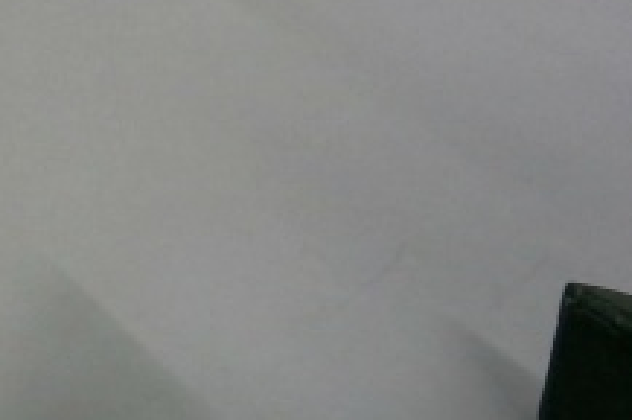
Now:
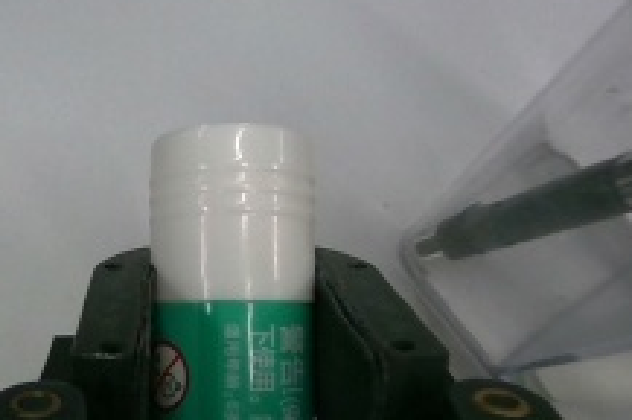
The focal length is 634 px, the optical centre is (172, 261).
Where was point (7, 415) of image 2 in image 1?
on the gripper
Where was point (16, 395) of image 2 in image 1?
on the gripper
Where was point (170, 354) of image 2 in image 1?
out of view
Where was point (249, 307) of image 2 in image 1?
out of view
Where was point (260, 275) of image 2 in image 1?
out of view
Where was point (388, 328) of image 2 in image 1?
on the gripper
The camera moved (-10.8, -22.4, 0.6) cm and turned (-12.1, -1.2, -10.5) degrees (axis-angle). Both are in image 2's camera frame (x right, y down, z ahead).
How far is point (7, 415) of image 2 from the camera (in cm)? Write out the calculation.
Same point in image 1: it moves with the camera, so can't triangulate
Depth by eye ≈ 6.8 cm
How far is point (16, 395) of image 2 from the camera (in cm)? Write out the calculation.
Same point in image 1: it moves with the camera, so can't triangulate
Depth by eye ≈ 7.1 cm
